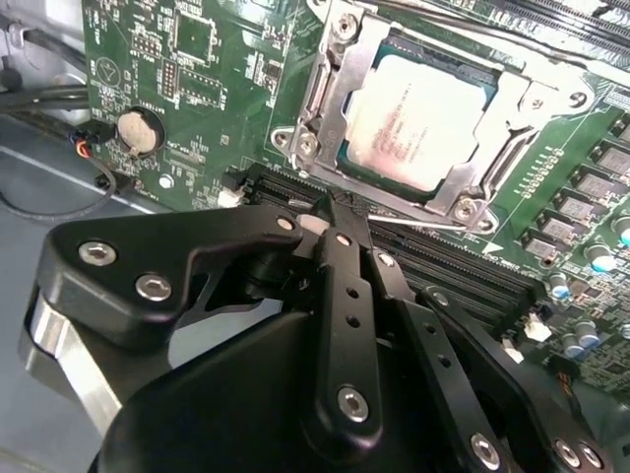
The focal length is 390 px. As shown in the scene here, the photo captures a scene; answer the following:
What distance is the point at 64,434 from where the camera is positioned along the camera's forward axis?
0.123m

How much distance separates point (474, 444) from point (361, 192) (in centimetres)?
11.9

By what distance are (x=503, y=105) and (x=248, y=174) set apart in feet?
0.336

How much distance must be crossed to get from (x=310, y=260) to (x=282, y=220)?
1.5 centimetres

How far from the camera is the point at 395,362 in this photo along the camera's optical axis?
0.088 meters

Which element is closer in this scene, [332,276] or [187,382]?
[187,382]

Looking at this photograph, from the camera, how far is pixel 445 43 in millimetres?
128

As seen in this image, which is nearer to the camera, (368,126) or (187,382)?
(187,382)

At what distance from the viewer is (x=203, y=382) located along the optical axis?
62 mm

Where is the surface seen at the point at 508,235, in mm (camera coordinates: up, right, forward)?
(0, 83, 164)

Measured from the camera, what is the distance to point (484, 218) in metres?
0.162

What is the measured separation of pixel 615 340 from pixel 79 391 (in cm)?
21.4

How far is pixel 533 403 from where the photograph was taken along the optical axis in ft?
0.285

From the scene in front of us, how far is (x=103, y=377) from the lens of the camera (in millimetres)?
61

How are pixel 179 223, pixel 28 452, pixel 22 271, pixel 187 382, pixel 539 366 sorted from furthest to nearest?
pixel 539 366 → pixel 22 271 → pixel 28 452 → pixel 179 223 → pixel 187 382

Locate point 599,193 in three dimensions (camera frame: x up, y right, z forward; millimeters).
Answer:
(15, 103, 139)

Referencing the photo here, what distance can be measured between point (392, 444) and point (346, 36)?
0.124 meters

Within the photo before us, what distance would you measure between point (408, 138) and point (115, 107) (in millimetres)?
136

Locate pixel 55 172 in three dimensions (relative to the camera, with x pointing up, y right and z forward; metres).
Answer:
(0.033, -0.138, 0.207)

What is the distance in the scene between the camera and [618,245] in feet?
0.501

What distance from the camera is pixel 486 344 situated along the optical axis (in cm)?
10.5

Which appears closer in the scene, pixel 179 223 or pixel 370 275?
pixel 179 223

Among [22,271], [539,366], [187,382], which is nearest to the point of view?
[187,382]
